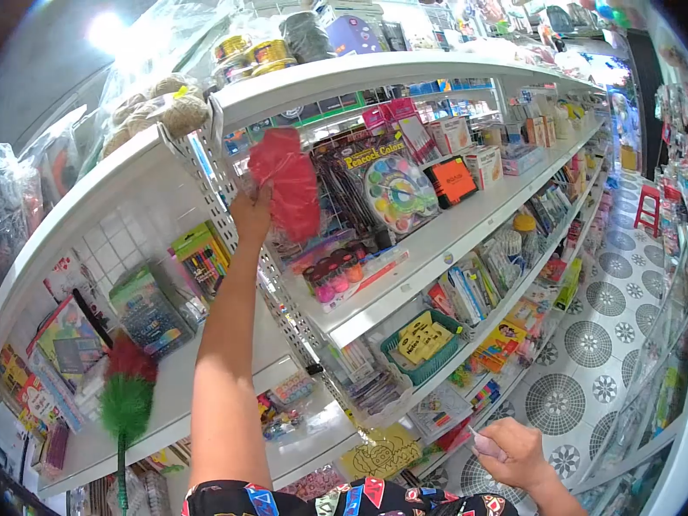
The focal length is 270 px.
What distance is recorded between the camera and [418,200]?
0.564m

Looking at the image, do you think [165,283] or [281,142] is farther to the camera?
[165,283]

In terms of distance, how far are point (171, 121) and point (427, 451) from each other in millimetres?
1386

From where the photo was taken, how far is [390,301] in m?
0.422

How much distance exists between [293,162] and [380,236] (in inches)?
8.34

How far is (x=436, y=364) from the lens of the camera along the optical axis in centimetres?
59.9

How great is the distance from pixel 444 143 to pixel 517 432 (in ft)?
2.377

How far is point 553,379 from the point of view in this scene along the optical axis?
3.504 ft

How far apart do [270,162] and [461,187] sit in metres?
0.475

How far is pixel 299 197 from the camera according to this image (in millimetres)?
479

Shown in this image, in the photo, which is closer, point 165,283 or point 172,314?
point 172,314

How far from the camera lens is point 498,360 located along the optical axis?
0.858 m

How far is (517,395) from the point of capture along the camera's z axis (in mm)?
1102

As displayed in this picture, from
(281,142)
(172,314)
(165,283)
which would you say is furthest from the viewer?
(165,283)

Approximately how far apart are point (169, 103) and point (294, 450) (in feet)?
2.439

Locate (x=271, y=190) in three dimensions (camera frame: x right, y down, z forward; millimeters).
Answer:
(-125, -117, 432)

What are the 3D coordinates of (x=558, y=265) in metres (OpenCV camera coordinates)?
(1.203, 0.020, 1.119)

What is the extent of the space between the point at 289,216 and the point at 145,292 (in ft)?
1.143

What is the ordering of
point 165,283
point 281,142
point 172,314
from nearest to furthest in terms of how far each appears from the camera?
point 281,142
point 172,314
point 165,283

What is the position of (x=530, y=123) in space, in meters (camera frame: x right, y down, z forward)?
(0.769, -0.582, 0.792)

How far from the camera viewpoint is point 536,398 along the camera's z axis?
102.1 centimetres

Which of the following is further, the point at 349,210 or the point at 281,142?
the point at 349,210

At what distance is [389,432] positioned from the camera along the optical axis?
792mm
